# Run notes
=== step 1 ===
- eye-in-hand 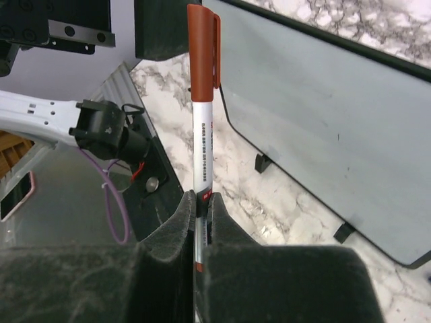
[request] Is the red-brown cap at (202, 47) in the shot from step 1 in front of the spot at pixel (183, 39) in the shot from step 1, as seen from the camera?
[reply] Yes
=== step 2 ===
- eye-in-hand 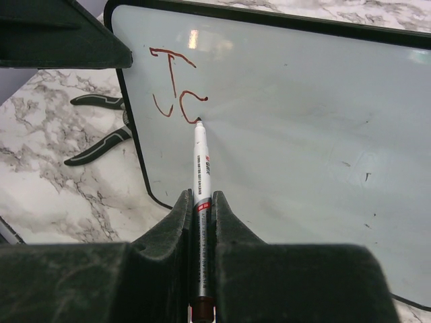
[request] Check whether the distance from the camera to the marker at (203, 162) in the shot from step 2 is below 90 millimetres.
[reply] No
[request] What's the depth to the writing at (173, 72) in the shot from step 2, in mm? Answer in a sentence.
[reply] In camera coordinates, the writing at (173, 72) in the shot from step 2 has a depth of 180 millimetres.
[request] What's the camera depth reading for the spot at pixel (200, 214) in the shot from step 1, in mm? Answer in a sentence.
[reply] The camera sees the spot at pixel (200, 214) in the shot from step 1 at a depth of 107 millimetres.
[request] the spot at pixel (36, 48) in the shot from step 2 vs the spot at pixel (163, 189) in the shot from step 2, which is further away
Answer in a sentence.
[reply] Given the spot at pixel (36, 48) in the shot from step 2 and the spot at pixel (163, 189) in the shot from step 2, the farther one from the lens is the spot at pixel (163, 189) in the shot from step 2.
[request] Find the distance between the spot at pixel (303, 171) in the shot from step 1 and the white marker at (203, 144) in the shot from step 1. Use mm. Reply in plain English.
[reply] Straight-line distance, the spot at pixel (303, 171) in the shot from step 1 to the white marker at (203, 144) in the shot from step 1: 220 millimetres.
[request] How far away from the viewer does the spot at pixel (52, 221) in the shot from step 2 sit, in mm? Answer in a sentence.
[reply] The estimated depth of the spot at pixel (52, 221) in the shot from step 2 from the camera is 337 millimetres.
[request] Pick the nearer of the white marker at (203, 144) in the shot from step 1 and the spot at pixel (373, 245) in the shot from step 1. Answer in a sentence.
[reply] Of the white marker at (203, 144) in the shot from step 1 and the spot at pixel (373, 245) in the shot from step 1, the camera is closer to the white marker at (203, 144) in the shot from step 1.
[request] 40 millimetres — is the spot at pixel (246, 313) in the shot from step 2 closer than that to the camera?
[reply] Yes
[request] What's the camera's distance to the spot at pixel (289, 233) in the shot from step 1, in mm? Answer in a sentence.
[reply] The spot at pixel (289, 233) in the shot from step 1 sits 352 millimetres from the camera.
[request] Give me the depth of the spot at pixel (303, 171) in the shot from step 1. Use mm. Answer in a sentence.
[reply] The spot at pixel (303, 171) in the shot from step 1 appears at a camera distance of 319 millimetres.
